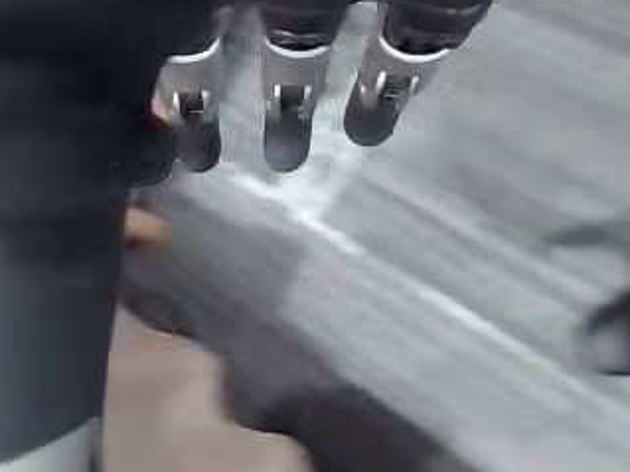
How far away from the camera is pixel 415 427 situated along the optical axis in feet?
2.079

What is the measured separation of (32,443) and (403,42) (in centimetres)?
12.6

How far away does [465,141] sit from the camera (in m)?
0.639

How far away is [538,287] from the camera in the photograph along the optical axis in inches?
24.48

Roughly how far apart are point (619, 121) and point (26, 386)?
651mm

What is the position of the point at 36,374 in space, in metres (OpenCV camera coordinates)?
(-0.029, 0.015, 0.059)

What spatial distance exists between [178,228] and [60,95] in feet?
2.130

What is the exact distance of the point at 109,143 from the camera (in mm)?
59

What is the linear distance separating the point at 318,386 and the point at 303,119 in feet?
1.615

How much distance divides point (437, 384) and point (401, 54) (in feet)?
1.717

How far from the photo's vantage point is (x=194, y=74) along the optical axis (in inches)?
6.73

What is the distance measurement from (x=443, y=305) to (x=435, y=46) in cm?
50.0

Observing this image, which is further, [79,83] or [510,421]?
[510,421]

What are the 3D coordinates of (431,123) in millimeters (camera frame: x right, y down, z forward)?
(115, -114, 644)

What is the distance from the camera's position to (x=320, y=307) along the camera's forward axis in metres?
0.655

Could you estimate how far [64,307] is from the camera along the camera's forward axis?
0.196 ft

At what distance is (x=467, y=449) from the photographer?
0.625 metres

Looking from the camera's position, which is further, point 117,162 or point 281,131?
point 281,131

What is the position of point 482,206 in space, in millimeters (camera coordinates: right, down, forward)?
(164, -28, 634)

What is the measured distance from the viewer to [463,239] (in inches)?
25.00

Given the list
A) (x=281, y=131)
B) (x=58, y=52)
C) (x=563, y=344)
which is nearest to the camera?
(x=58, y=52)

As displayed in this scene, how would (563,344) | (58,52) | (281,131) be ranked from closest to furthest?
(58,52) → (281,131) → (563,344)

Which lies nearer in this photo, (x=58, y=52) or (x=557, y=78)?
(x=58, y=52)
